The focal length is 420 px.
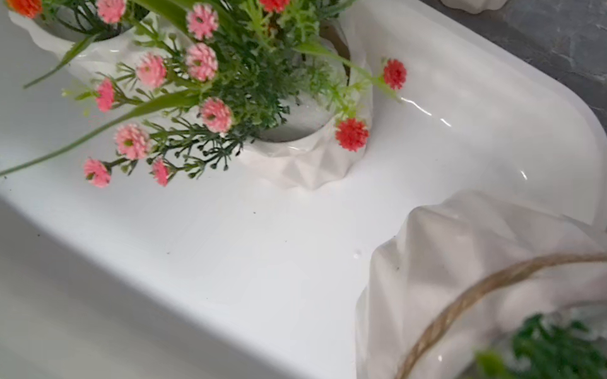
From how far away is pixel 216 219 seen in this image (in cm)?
28.8

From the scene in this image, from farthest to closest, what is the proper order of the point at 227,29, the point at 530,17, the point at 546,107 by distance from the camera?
1. the point at 530,17
2. the point at 546,107
3. the point at 227,29

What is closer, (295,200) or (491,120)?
(491,120)

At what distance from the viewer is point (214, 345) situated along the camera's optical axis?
0.275m

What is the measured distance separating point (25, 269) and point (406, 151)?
23.8 centimetres

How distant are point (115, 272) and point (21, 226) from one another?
0.206 feet

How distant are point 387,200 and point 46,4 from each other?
0.187m

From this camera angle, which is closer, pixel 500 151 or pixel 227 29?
pixel 227 29

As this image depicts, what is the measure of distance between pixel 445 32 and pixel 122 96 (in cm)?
15.3

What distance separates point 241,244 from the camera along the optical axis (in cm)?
28.3

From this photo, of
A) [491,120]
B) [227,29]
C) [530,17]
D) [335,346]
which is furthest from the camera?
[530,17]

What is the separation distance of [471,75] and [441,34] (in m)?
0.026

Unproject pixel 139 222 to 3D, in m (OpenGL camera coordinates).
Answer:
(-0.096, -0.020, -0.295)

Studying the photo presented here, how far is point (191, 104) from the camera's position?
14.7cm

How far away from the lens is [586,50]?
0.897ft

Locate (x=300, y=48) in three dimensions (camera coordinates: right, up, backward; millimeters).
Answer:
(1, 45, -149)

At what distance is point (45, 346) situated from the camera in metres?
0.255

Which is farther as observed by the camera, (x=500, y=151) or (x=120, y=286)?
(x=120, y=286)

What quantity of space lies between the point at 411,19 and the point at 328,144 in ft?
0.254

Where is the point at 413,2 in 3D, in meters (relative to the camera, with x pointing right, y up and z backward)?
(0.060, 0.093, -0.221)

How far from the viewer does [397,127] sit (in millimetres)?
281

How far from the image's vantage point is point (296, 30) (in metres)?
0.145

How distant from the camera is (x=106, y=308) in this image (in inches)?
11.23
